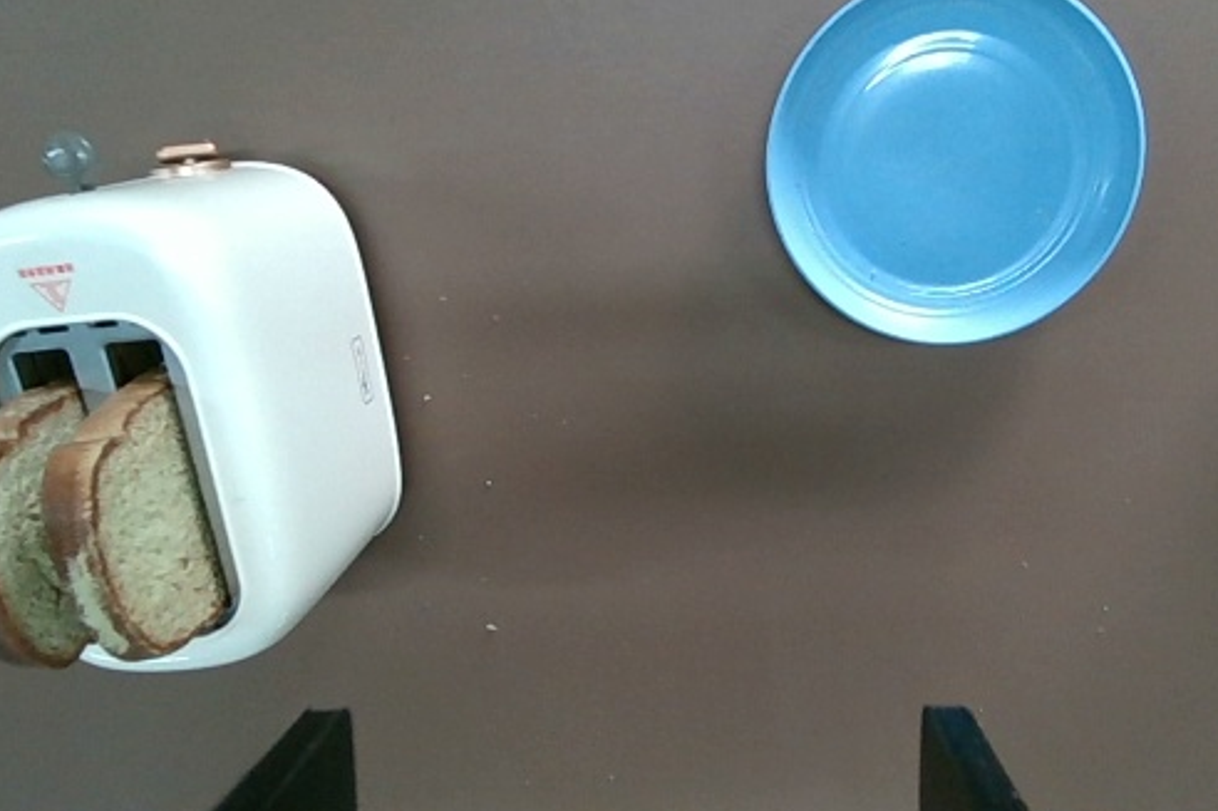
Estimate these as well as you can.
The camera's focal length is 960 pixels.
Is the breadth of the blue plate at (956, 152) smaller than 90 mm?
No.
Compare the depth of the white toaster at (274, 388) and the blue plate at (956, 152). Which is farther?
blue plate
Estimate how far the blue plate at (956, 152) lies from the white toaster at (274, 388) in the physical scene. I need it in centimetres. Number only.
36.7
